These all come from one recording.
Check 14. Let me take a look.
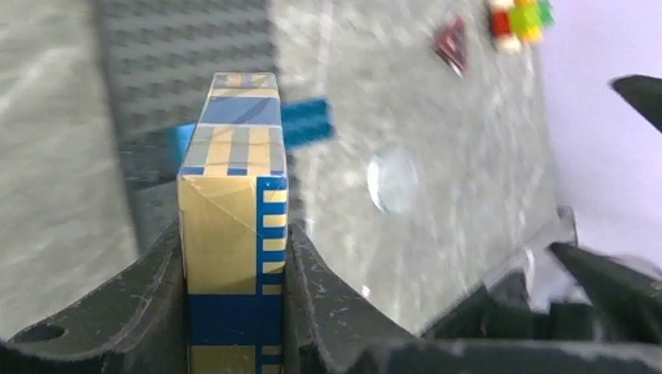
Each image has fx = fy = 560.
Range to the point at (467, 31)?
0.632 metres
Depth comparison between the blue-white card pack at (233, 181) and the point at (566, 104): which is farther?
the point at (566, 104)
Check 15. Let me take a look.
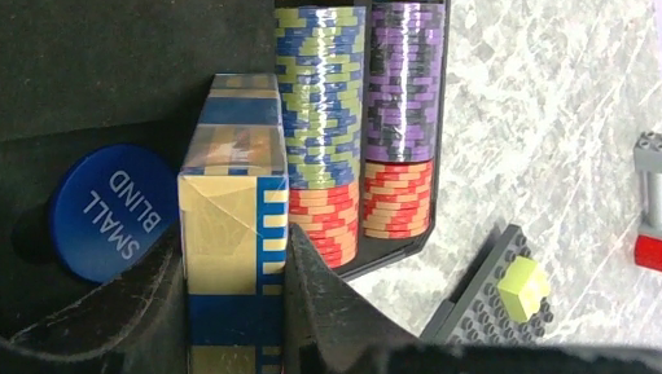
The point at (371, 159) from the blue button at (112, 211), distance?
0.114 metres
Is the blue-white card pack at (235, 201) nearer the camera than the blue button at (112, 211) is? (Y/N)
Y
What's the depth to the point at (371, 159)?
0.247 metres
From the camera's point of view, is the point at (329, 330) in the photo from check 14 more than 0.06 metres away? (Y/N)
Y
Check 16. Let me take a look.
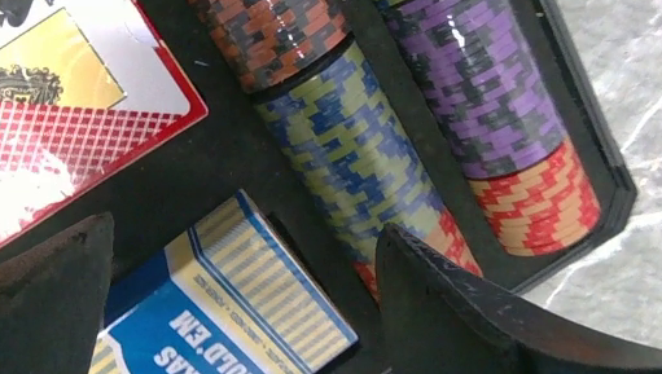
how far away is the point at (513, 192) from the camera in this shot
0.199 metres
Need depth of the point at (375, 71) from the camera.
0.186 metres
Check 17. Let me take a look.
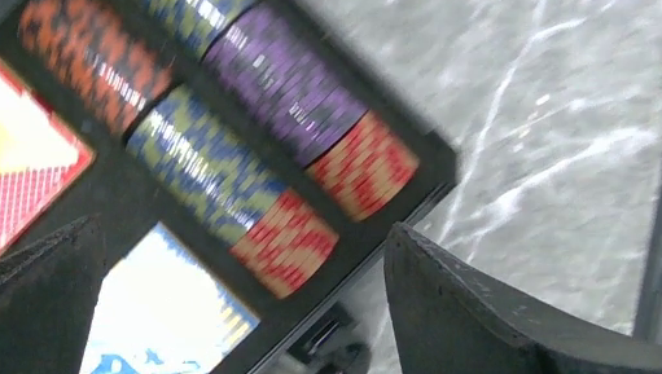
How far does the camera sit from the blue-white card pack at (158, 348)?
0.250 metres
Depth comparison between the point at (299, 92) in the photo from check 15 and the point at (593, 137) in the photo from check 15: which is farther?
the point at (593, 137) in the photo from check 15
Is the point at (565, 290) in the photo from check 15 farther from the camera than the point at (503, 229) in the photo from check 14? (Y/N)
N
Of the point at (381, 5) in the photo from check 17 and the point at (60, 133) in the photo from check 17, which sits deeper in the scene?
the point at (381, 5) in the photo from check 17
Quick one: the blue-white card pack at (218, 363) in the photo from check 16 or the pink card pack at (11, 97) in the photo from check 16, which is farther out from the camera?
the blue-white card pack
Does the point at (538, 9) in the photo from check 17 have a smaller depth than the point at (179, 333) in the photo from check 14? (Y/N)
N
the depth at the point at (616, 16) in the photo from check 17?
0.326 metres
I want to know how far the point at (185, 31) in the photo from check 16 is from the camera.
0.169 metres
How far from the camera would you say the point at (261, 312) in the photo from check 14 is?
0.120 metres
